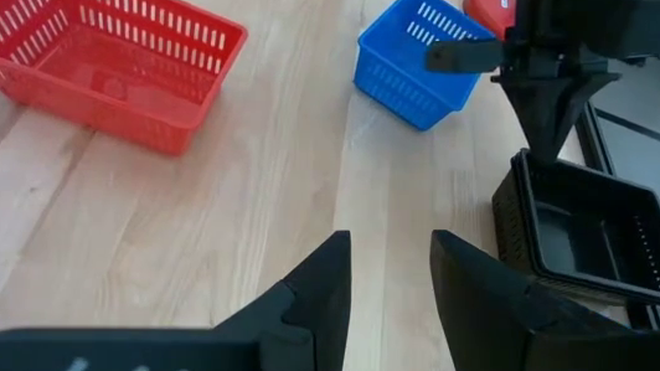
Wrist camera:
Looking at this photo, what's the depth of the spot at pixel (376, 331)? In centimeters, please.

28.6 cm.

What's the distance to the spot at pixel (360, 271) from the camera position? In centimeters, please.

30.6 cm.

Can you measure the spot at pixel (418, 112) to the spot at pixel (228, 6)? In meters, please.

0.221 m.

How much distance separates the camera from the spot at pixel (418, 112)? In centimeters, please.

38.0 cm.

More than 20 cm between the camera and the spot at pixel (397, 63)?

Yes.

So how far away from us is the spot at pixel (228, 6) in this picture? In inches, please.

16.1 in.

